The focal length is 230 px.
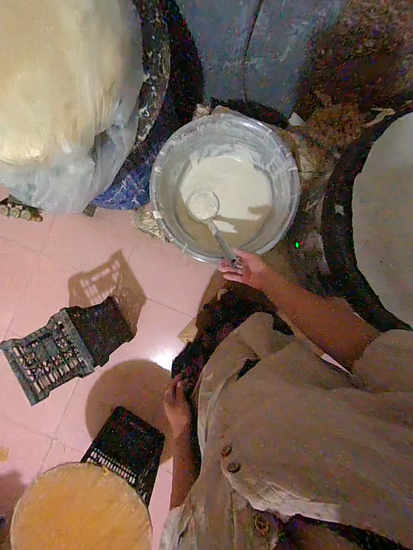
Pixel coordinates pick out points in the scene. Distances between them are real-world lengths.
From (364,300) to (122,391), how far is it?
1.346 metres

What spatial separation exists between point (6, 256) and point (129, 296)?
30.41 inches

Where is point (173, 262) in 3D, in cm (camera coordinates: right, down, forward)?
(-19.8, -7.7, 137.8)

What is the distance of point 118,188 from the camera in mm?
860

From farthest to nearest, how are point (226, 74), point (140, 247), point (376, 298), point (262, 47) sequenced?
point (140, 247) → point (226, 74) → point (262, 47) → point (376, 298)

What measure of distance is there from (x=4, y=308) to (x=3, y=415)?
0.657m

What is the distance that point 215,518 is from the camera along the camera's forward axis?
20.7cm

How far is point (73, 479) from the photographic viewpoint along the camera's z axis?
897 millimetres

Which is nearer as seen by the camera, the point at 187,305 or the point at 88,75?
the point at 88,75

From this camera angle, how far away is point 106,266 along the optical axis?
138.4 centimetres

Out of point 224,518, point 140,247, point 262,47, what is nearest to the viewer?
point 224,518

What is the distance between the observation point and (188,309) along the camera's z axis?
1366mm

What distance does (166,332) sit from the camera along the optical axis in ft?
4.531

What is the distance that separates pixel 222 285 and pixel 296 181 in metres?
0.735

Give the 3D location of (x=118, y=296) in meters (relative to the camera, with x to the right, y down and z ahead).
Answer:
(-0.514, 0.124, 1.350)

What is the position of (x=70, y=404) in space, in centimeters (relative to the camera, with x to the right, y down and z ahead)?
(-86.2, 82.0, 146.0)

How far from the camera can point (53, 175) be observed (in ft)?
1.716

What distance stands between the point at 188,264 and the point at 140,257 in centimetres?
28.8

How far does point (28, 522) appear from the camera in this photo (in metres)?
0.821

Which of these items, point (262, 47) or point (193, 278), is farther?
point (193, 278)

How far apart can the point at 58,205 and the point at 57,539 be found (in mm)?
1146

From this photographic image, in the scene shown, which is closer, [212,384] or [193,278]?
[212,384]

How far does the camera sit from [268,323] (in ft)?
1.833
